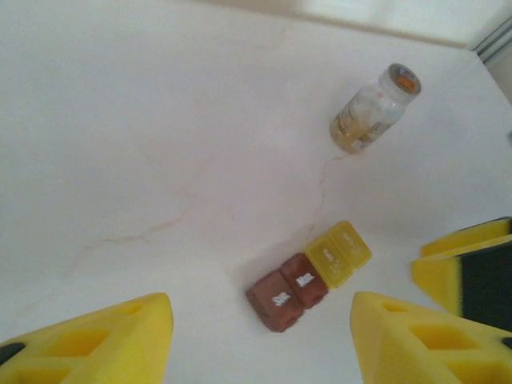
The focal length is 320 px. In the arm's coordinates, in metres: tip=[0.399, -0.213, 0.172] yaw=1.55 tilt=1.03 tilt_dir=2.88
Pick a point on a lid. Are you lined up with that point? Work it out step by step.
Lid: at (398, 82)
Spot straight below the gripper: (180, 347)
Offset right in the picture ≈ 0.159 m
Offset up in the picture ≈ 0.216 m
Picture right, in the arm's axes = (cos(yaw), sin(yaw)) = (cos(1.55), sin(1.55)) = (0.021, 1.000)
Picture up, in the arm's axes = (-sin(yaw), cos(yaw)) = (-1.000, 0.021)
Move = offset right × picture right + offset up × picture up = 0.159 × (0.021, 1.000) + 0.216 × (-1.000, 0.021) = (-0.213, 0.164) m
Goal = tip + move = (0.399, -0.213) + (-0.213, 0.164) = (0.186, -0.049) m
Distance to move = √((-0.213)² + 0.164²) = 0.269 m
Lined up (within 0.02 m)? 0.269 ≥ 0.02, so no
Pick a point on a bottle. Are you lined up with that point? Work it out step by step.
Bottle: at (378, 106)
Spot straight below the gripper: (180, 347)
Offset right in the picture ≈ 0.156 m
Offset up in the picture ≈ 0.211 m
Picture right, in the arm's axes = (cos(yaw), sin(yaw)) = (cos(1.55), sin(1.55)) = (0.021, 1.000)
Picture up, in the arm's axes = (-sin(yaw), cos(yaw)) = (-1.000, 0.021)
Move = offset right × picture right + offset up × picture up = 0.156 × (0.021, 1.000) + 0.211 × (-1.000, 0.021) = (-0.208, 0.160) m
Goal = tip + move = (0.399, -0.213) + (-0.208, 0.160) = (0.191, -0.053) m
Distance to move = √((-0.208)² + 0.160²) = 0.262 m
Lined up (within 0.02 m)? 0.262 ≥ 0.02, so no
